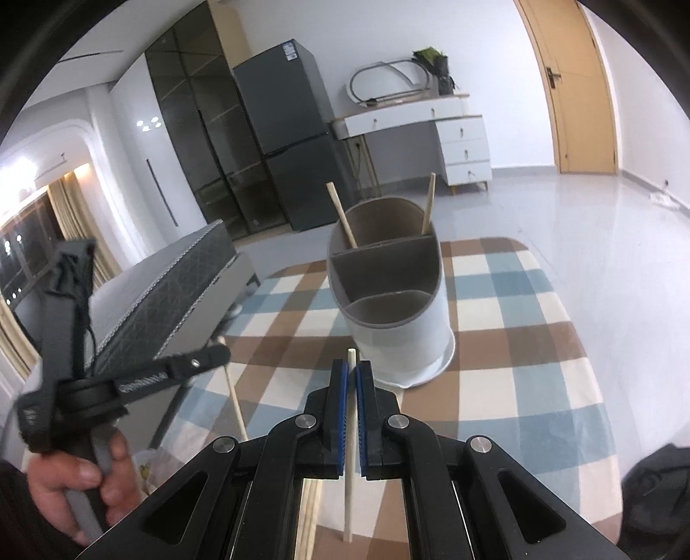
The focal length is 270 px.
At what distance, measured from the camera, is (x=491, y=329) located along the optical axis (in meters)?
0.310

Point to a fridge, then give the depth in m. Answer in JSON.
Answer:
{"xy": [285, 142], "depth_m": 1.512}

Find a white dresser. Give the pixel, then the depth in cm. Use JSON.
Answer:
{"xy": [463, 144], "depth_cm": 142.9}

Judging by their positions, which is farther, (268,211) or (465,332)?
(268,211)

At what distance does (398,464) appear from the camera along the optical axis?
61 millimetres

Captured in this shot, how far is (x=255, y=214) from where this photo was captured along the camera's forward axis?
1996mm

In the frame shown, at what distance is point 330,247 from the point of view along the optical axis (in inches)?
10.61

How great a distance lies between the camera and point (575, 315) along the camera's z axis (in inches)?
25.14

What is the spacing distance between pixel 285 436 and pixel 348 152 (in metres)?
2.197

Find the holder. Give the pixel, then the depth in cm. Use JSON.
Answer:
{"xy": [397, 302], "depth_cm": 24.0}

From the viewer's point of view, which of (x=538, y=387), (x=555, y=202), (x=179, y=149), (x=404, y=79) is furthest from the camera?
(x=179, y=149)

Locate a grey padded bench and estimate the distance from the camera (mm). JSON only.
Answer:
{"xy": [173, 293], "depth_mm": 798}

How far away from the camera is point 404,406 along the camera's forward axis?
267mm

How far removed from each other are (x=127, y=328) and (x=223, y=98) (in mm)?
1779

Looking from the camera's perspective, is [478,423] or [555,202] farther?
[555,202]

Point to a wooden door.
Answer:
[574, 86]

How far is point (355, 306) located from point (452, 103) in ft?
5.674

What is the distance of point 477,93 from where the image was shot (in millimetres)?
1479

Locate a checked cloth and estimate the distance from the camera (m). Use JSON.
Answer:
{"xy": [539, 345], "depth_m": 0.262}

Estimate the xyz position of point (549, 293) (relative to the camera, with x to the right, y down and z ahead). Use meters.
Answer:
(0.293, -0.009, 0.317)

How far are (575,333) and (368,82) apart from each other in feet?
7.079

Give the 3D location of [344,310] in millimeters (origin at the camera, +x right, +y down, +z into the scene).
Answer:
(-7, 10, 243)

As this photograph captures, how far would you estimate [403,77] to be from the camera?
1484 mm
